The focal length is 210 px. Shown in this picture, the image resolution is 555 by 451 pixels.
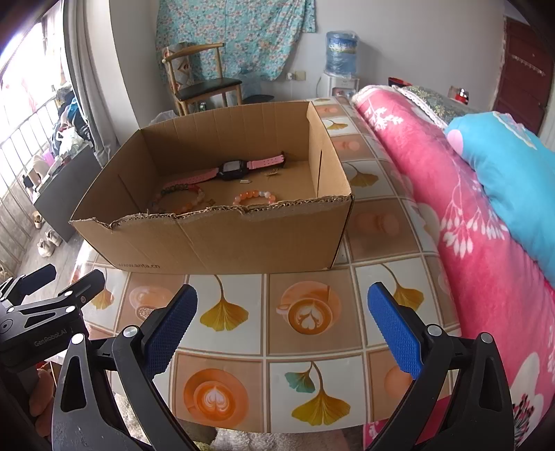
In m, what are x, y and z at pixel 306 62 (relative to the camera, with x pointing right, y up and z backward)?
(0.195, 1.393, -1.398)

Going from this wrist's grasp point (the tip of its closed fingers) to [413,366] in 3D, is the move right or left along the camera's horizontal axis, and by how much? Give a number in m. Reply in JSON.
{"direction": "right", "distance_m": 0.045}

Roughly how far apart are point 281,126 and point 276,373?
333mm

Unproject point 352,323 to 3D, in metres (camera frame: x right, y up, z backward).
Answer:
(0.071, -0.098, -0.195)

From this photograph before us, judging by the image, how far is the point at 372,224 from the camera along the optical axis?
266 mm

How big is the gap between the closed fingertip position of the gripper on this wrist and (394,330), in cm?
7.2

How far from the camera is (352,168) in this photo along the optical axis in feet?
1.119

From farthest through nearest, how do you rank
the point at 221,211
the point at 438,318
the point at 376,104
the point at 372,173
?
the point at 376,104 > the point at 372,173 > the point at 438,318 > the point at 221,211

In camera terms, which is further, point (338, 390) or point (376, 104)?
point (376, 104)

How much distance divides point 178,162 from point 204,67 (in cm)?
167.2

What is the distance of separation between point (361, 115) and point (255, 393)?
700 millimetres

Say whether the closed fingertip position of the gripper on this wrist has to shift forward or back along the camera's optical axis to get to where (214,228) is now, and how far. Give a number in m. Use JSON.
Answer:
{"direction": "forward", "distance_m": 0.036}

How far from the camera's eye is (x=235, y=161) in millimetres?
348

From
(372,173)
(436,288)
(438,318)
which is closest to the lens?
(438,318)

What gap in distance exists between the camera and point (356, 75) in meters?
1.456

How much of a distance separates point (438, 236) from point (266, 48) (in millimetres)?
1836

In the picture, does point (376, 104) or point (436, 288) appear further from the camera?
point (376, 104)

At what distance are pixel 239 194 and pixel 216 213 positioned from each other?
16.0 cm

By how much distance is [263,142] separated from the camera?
0.336 meters

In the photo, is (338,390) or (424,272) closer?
(338,390)

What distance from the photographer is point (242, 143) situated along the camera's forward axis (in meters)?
0.334

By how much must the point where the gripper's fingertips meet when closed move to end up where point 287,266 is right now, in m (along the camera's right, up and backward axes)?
(0.003, -0.004, -0.095)

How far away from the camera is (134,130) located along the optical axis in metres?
1.222

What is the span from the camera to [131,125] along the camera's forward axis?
1180 mm

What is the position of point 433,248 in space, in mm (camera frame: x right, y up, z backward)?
(202, -28, -237)

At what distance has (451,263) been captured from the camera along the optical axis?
0.776ft

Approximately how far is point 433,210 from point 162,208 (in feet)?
1.466
